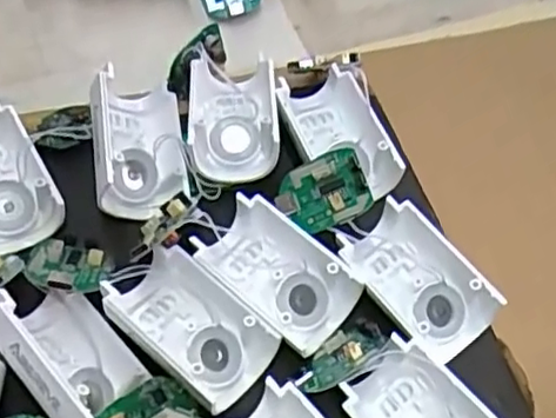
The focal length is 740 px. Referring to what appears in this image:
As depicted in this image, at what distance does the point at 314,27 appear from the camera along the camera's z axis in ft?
1.241

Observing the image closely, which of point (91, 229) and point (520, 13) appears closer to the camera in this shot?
point (91, 229)

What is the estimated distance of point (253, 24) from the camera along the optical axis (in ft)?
1.216

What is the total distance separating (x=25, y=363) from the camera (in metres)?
0.241

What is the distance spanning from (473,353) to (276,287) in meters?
0.077

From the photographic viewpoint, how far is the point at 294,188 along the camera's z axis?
0.283m

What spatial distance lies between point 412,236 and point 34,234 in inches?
5.67

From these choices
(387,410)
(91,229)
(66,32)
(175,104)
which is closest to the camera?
(387,410)

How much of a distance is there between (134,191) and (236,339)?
0.073 metres

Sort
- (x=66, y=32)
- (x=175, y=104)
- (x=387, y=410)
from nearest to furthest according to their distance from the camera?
1. (x=387, y=410)
2. (x=175, y=104)
3. (x=66, y=32)

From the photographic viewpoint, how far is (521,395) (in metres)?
0.274

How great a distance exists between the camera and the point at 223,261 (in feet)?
0.929

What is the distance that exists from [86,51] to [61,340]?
15.4cm

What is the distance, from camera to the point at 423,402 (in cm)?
25.8

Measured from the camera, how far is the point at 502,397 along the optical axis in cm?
27.1

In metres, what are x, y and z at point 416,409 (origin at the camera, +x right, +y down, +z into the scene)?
(0.049, 0.070, 0.258)

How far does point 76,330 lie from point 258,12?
18.4 cm

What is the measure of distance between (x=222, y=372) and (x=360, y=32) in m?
0.193

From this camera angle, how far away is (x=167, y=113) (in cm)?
31.5

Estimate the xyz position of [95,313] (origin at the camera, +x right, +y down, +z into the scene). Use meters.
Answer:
(-0.064, 0.037, 0.266)

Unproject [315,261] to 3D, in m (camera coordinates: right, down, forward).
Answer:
(0.014, 0.019, 0.271)

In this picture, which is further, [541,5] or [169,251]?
[541,5]
